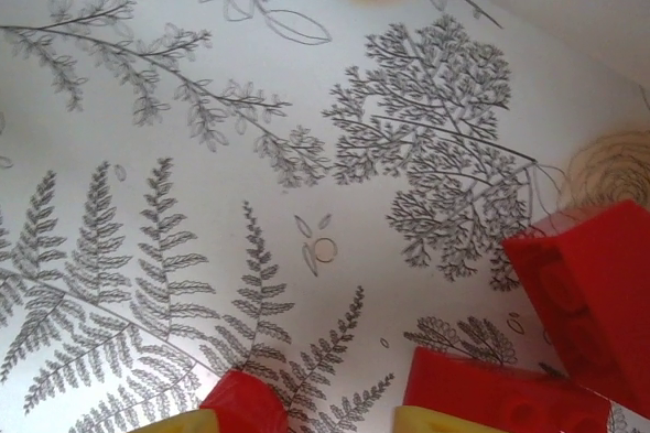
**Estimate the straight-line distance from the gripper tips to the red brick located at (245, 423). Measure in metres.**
0.014 m

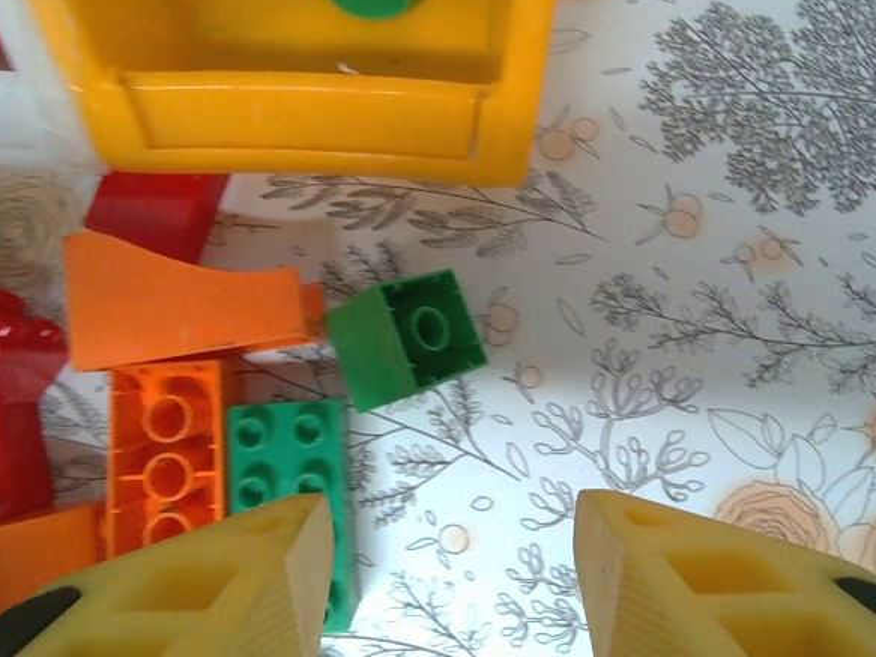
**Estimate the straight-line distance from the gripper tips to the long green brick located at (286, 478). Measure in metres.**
0.085 m

